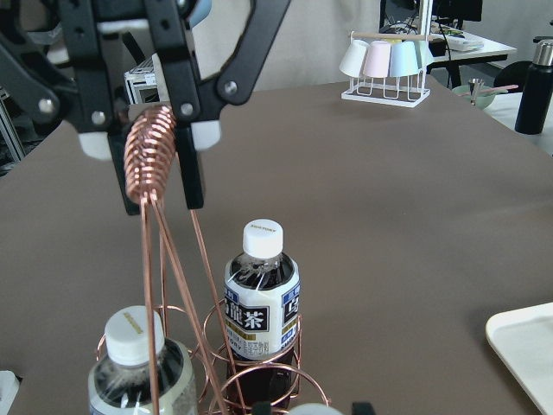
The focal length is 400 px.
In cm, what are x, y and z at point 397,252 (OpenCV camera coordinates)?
(17.8, 6.9, 59.5)

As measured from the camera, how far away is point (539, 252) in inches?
22.29

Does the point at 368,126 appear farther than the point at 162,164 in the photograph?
Yes

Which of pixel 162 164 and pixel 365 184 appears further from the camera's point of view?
pixel 365 184

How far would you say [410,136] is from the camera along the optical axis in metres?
0.94

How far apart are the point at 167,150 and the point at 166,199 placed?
65.3cm

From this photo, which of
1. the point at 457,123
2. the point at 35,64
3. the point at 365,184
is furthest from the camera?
the point at 457,123

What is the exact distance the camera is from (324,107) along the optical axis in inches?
45.90

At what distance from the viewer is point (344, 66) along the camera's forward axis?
3.803 feet

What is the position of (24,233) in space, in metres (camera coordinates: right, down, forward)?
(-0.462, 0.049, 0.728)

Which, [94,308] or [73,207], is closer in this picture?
[94,308]

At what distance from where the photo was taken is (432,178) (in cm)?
76.7

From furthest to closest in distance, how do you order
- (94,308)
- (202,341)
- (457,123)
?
1. (457,123)
2. (94,308)
3. (202,341)

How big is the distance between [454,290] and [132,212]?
18.49 inches

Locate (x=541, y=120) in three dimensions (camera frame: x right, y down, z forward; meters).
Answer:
(0.737, -0.239, 1.112)

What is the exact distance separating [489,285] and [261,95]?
0.98 meters

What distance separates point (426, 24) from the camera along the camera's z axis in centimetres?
126.3

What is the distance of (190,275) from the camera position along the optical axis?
1.937 ft

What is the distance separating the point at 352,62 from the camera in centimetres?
114.0

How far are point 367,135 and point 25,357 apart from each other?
2.619 feet

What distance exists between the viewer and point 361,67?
1.13 m

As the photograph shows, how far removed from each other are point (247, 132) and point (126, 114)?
899 mm

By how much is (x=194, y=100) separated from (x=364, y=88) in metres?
1.19
